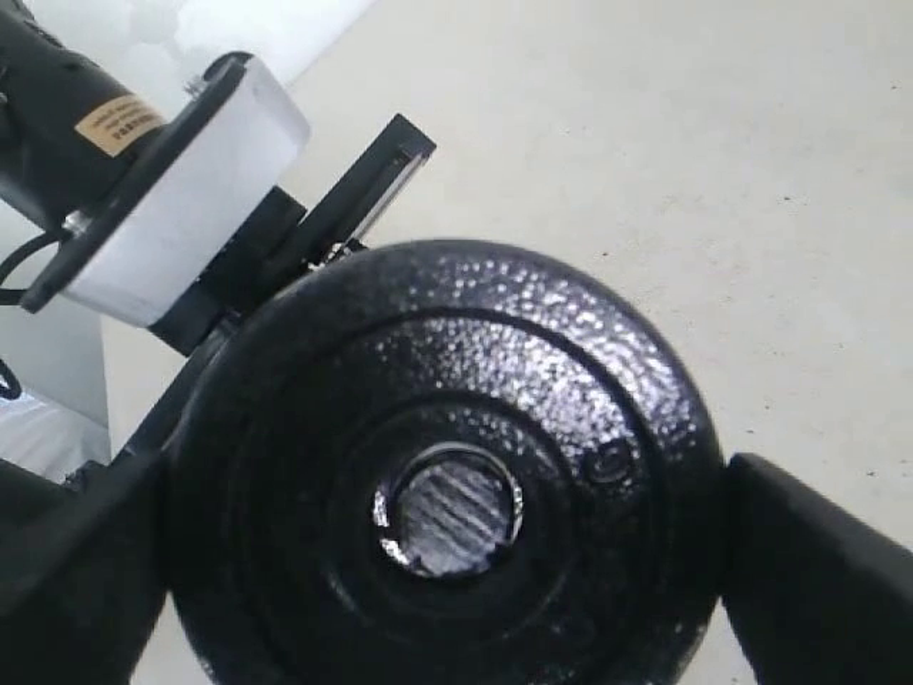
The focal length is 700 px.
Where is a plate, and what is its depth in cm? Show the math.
Location: (444, 471)
Edge pixels: (171, 463), (722, 463)
Span in the image = 722 - 171 = 551 px
Physical span ≈ 7.8 cm
Depth = focal length · physical span / span in the image = 700 · 7.8 / 551 = 9.9 cm
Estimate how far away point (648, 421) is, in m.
0.098
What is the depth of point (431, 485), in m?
0.097
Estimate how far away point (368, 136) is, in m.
0.695
